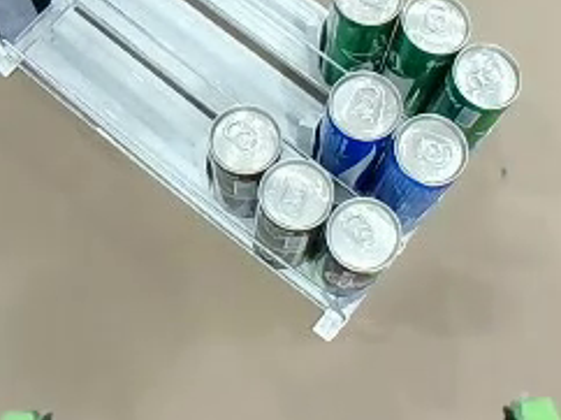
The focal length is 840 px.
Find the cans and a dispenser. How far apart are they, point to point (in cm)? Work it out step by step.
Cans: pixel (360, 145), depth ≈ 56.5 cm
Dispenser: pixel (151, 5), depth ≈ 73.3 cm
Difference in the image plane ≈ 21.3 cm
Depth difference = 73.3 - 56.5 = 16.8 cm
Distance = √(difference in the image plane² + depth difference²) = √(21.3² + 16.8²) = 27.1 cm
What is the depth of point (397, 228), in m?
0.561
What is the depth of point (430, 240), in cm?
68.7
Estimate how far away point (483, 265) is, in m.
0.683
